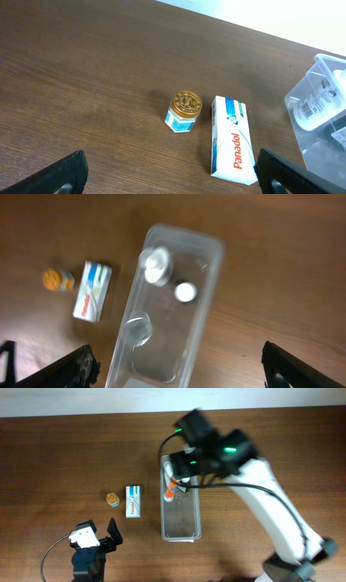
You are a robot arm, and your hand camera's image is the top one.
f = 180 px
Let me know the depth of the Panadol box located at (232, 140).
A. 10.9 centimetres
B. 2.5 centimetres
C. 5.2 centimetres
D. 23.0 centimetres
D.
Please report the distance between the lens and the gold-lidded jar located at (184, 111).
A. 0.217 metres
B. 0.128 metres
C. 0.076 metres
A.
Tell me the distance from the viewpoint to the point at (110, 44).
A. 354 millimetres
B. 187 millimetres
A.
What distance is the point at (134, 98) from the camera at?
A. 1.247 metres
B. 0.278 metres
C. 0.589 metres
B.
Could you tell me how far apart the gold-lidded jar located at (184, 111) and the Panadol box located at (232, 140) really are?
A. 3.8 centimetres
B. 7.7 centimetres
B.
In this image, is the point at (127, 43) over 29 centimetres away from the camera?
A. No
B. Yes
B.
